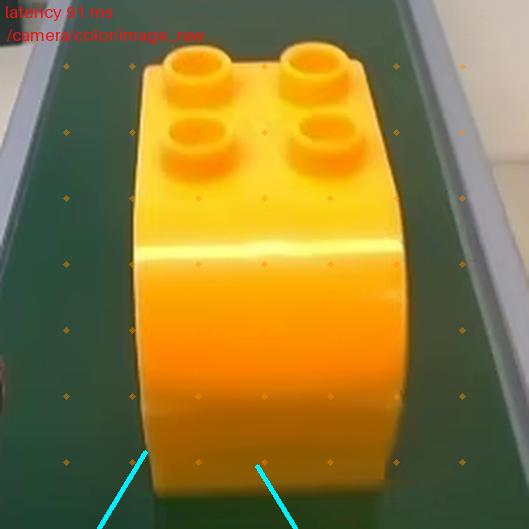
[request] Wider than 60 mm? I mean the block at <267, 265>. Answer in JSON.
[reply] {"result": false}
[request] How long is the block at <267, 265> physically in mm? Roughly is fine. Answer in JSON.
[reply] {"result_mm": 63}
